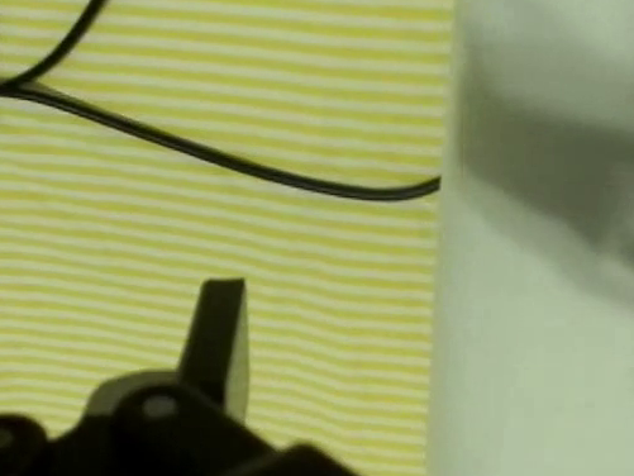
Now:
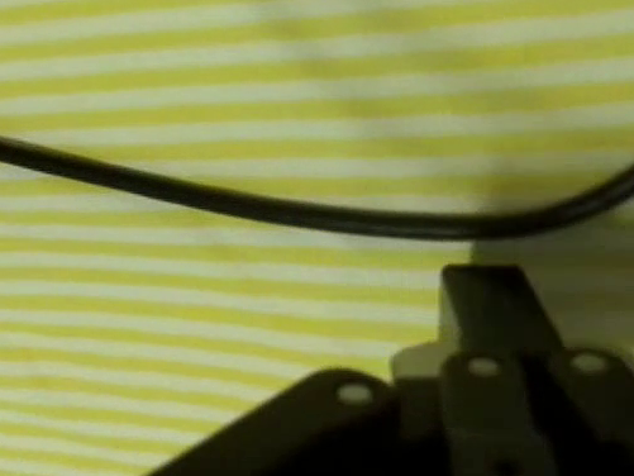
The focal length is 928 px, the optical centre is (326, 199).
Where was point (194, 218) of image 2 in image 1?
[223, 171]
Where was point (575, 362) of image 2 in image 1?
on the gripper
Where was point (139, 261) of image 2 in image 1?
[186, 190]
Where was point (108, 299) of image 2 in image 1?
[162, 208]
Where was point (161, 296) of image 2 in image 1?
[195, 210]
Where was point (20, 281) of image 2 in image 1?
[108, 193]
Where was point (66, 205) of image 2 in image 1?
[147, 155]
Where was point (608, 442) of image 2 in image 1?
on the gripper
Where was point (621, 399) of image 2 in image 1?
on the gripper
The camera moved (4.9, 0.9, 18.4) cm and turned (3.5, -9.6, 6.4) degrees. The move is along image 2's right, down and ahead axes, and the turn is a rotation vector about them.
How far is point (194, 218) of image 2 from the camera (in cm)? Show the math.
In image 1: (223, 171)
Lens distortion: small
Without the rotation = (223, 171) rotated by (-3.5, 9.6, -6.4) degrees = (379, 231)
Disparity in x = 379 - 194 = 185 px
Pixels from centre = 379 - 326 = 53 px
Depth = (focal length × move right - pixels from centre × move ahead) / disparity = (928 × 4.9 - 53 × 18.4) / 185 = (4547.2 - 975.2) / 185 = 3572 / 185 = 19.3 cm
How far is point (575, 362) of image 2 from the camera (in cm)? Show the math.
In image 1: it moves with the camera, so can't triangulate
Depth ≈ 12.5 cm
